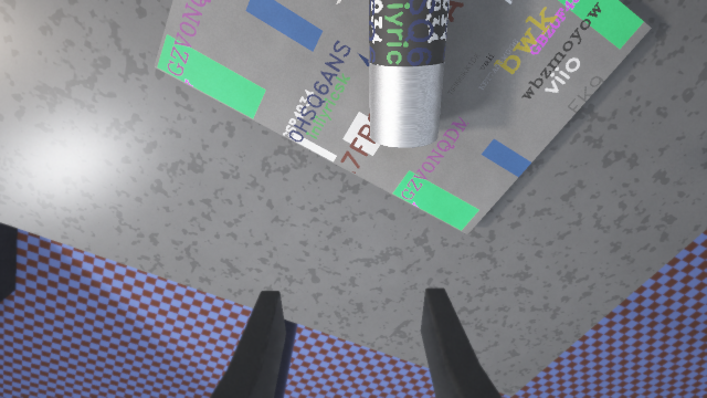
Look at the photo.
Question: Estimate how far the book located at (486, 87) lies from the battery located at (407, 70) in the physical scene. A rough figure will do.
Answer: 6 cm

Question: How much distance separates the camera from the battery located at (407, 70)?
A) 21 cm B) 31 cm C) 14 cm
Answer: C

Question: Hey, which is nearer the camera, the spot at (507, 203) or the book located at (486, 87)?
A) the book located at (486, 87) B) the spot at (507, 203)
Answer: A

Question: In terms of distance from the camera, does the spot at (700, 21) exceed the spot at (326, 395)?
A) Yes B) No
Answer: B

Question: What's nearer the camera in this picture, the spot at (144, 284) or the spot at (105, 67)?
A) the spot at (105, 67) B) the spot at (144, 284)
Answer: A

Question: Judging from the image, how far is the spot at (144, 284) from the spot at (307, 64)?
A) 68 cm B) 35 cm C) 133 cm
Answer: C

Question: What is the distance between the camera and the spot at (307, 64)?
A) 8 cm B) 4 cm C) 37 cm D) 17 cm
Answer: D

Question: How far does the spot at (185, 327) lie from the point of view of this shot?
A) 70 cm B) 253 cm C) 133 cm
Answer: C

